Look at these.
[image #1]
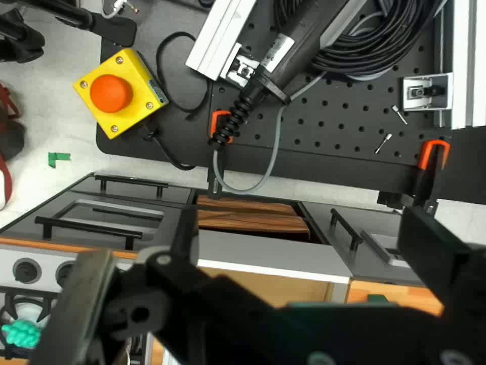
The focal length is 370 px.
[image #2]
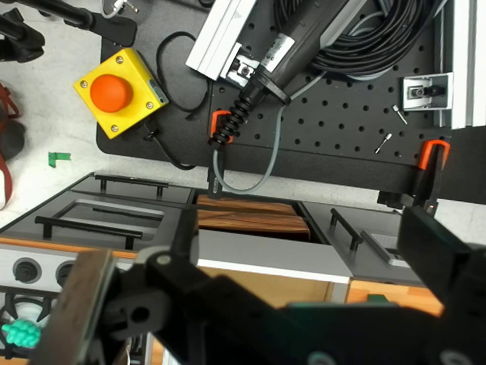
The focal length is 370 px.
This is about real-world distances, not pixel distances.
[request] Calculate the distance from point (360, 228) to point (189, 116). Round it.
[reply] A straight line from point (360, 228) to point (189, 116) would be 73 cm long.
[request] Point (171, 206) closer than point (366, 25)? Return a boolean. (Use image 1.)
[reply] False
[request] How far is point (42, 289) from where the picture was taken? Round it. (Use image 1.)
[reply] The estimated depth of point (42, 289) from the camera is 65 cm.
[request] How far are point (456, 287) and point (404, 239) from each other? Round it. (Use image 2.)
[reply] The Euclidean distance from point (456, 287) to point (404, 239) measures 7 cm.
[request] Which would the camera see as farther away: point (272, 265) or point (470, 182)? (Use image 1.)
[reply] Between point (272, 265) and point (470, 182), the more distant from the lens is point (272, 265).
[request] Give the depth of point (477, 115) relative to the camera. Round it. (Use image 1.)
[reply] Point (477, 115) is at a depth of 44 cm.
